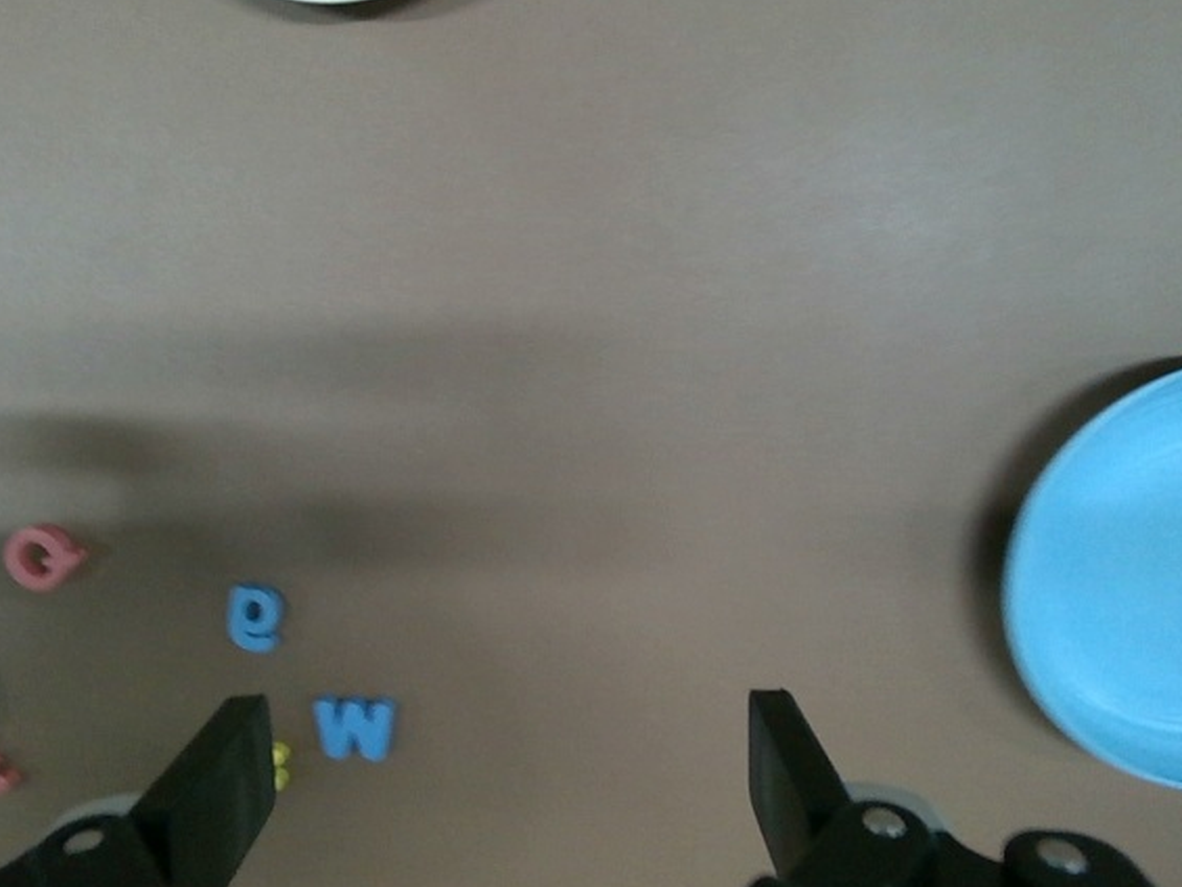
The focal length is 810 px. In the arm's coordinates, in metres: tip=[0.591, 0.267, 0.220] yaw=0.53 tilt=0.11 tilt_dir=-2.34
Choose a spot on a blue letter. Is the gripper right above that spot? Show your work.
Blue letter: pixel (348, 720)
Spot straight below the gripper: (587, 466)
Offset right in the picture ≈ -0.122 m
Offset up in the picture ≈ -0.131 m
Picture right, in the arm's axes = (cos(yaw), sin(yaw)) = (cos(0.53), sin(0.53)) = (0.863, 0.506)
Picture up, in the arm's axes = (-sin(yaw), cos(yaw)) = (-0.506, 0.863)
Move = offset right · picture right + offset up · picture up = -0.122 · (0.863, 0.506) + (-0.131) · (-0.506, 0.863) = (-0.039, -0.175) m
Target = tip + move = (0.591, 0.267) + (-0.039, -0.175) = (0.552, 0.092) m
Length of the move = √((-0.039)² + (-0.175)²) = 0.179 m
Lined up (within 0.02 m)? 0.179 ≥ 0.02, so no
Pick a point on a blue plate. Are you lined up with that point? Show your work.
Blue plate: pixel (1116, 593)
Spot straight below the gripper: (587, 466)
Offset right in the picture ≈ 0.242 m
Offset up in the picture ≈ -0.057 m
Picture right, in the arm's axes = (cos(yaw), sin(yaw)) = (cos(0.53), sin(0.53)) = (0.863, 0.506)
Picture up, in the arm's axes = (-sin(yaw), cos(yaw)) = (-0.506, 0.863)
Move = offset right · picture right + offset up · picture up = 0.242 · (0.863, 0.506) + (-0.057) · (-0.506, 0.863) = (0.238, 0.073) m
Target = tip + move = (0.591, 0.267) + (0.238, 0.073) = (0.829, 0.340) m
Length of the move = √(0.238² + 0.073²) = 0.249 m
Lined up (within 0.02 m)? 0.249 ≥ 0.02, so no
